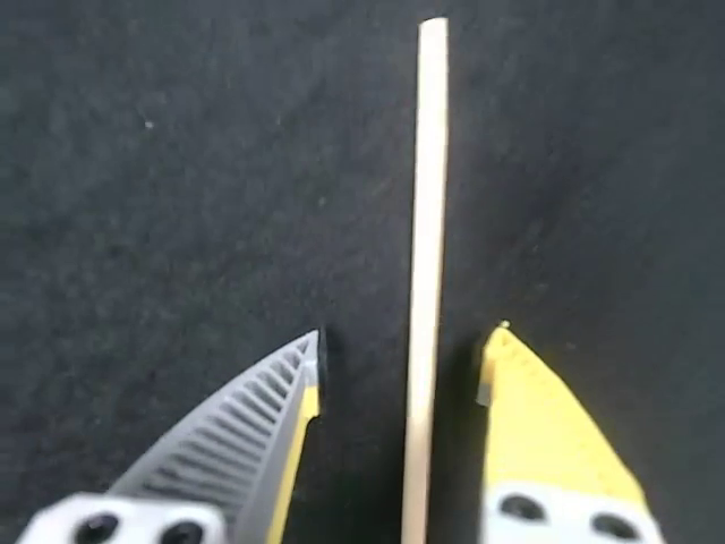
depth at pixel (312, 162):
11.4 cm.
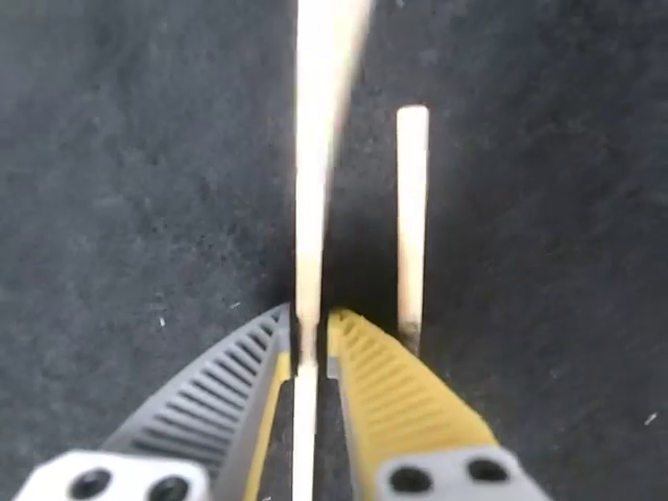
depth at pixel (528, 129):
11.3 cm.
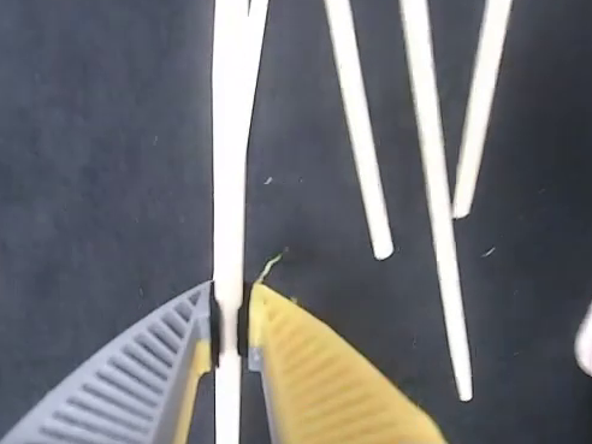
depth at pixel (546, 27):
19.4 cm.
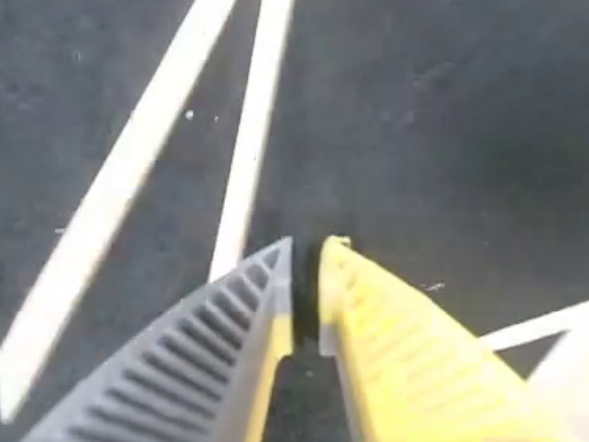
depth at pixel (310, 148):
20.2 cm.
